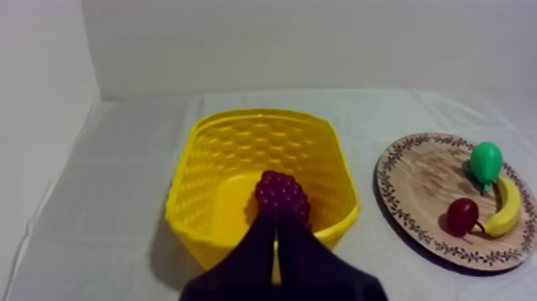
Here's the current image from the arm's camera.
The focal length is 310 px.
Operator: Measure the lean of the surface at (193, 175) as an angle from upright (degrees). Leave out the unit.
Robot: 13
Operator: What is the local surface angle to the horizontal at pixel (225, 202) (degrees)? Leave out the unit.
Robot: 2
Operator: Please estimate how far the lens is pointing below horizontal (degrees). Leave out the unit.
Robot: 38
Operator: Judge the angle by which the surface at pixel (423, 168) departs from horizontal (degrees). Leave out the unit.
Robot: 2
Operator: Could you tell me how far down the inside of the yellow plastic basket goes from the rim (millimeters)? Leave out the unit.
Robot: 110
